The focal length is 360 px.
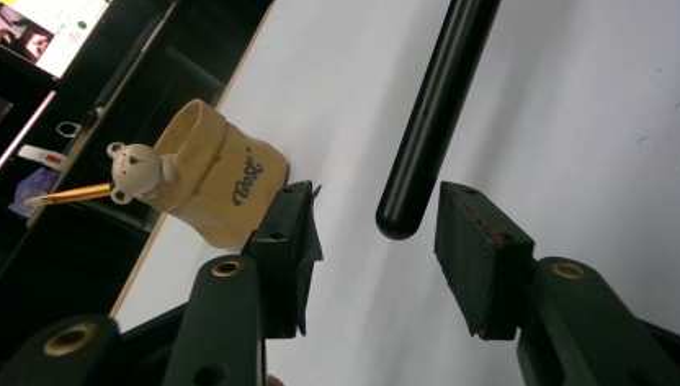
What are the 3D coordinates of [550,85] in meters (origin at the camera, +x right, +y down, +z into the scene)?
(0.091, -0.046, 0.152)

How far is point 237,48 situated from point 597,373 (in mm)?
1969

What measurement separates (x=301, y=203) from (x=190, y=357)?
0.051m

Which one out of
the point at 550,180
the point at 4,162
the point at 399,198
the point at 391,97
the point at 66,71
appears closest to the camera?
the point at 399,198

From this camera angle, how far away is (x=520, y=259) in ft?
0.224

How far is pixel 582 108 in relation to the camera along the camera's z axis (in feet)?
0.451

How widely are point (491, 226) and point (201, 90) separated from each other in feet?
5.911

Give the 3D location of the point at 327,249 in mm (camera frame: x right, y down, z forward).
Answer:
(-7, 32, 200)

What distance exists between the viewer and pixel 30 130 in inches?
51.22

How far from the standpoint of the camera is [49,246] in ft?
4.486

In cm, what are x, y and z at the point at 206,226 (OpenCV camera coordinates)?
(-8.8, 2.2, 23.5)

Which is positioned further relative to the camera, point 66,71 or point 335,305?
point 66,71

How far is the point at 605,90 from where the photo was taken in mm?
135

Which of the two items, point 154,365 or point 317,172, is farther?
point 317,172

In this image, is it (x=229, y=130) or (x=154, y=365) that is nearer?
(x=154, y=365)

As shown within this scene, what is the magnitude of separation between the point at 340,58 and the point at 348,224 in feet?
0.544

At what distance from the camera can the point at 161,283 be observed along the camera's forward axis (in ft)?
1.106

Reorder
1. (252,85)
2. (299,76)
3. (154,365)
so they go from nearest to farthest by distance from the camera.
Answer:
(154,365) → (299,76) → (252,85)

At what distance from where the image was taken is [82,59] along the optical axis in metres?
1.410

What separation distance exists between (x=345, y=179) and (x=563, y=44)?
0.128 meters

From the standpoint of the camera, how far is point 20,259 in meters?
0.856

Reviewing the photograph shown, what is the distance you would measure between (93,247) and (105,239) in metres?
0.051

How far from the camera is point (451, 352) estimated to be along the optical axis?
12.9cm
